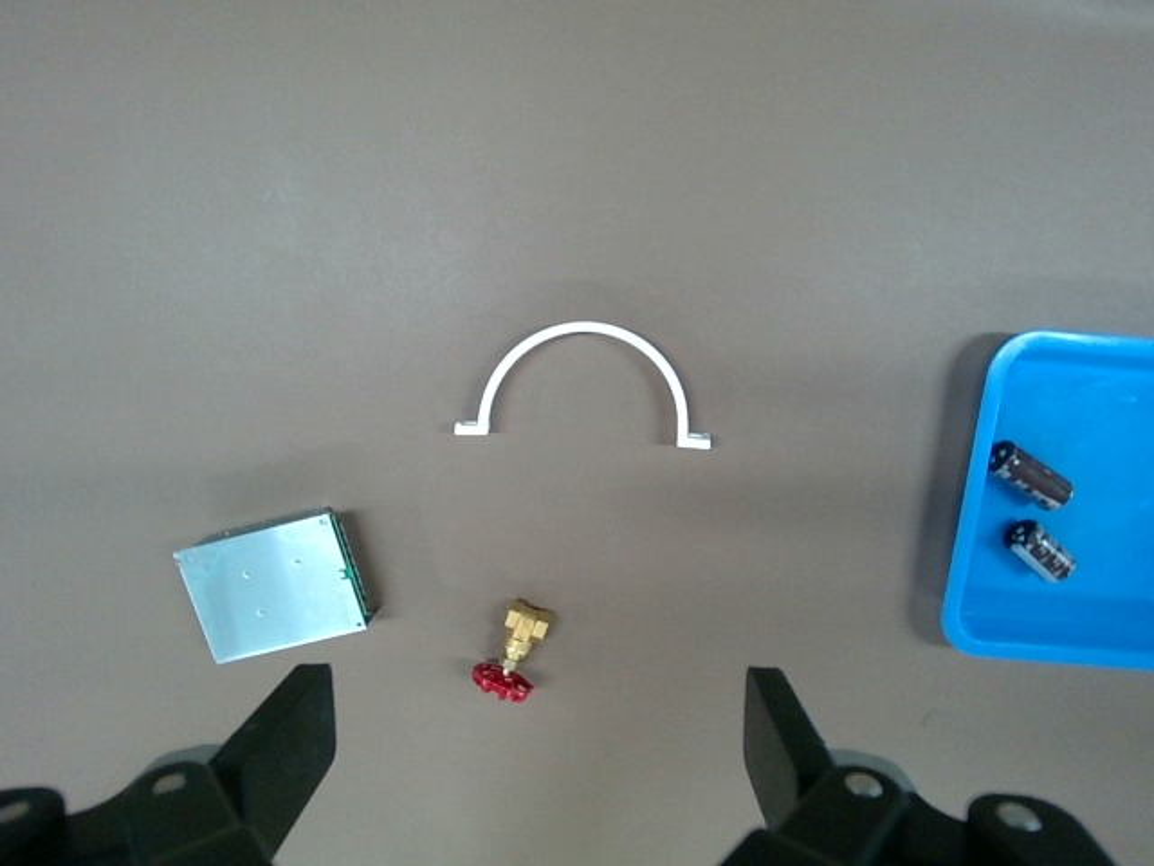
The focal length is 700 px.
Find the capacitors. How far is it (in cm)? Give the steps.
Pixel: (1028, 475)
Opposite edges: (992, 451), (1067, 501)
Size in pixels = √((1067 - 992)² + (501 - 451)²) = 90 px
True size ≈ 6.8 cm
Distance = focal length × true size / size in pixels = 700 × 6.8 / 90 = 52.9 cm
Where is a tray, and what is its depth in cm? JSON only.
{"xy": [972, 621], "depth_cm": 57.8}
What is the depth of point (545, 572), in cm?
58.5
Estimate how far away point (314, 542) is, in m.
0.54
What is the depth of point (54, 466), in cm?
57.0
